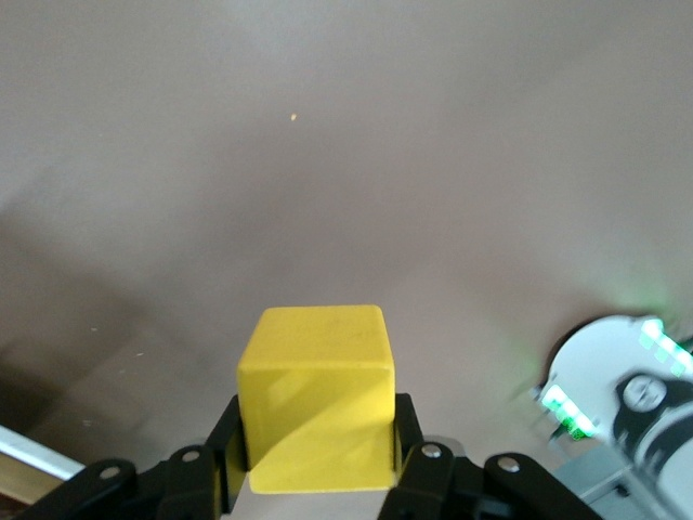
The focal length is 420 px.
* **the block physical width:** 4.9 cm
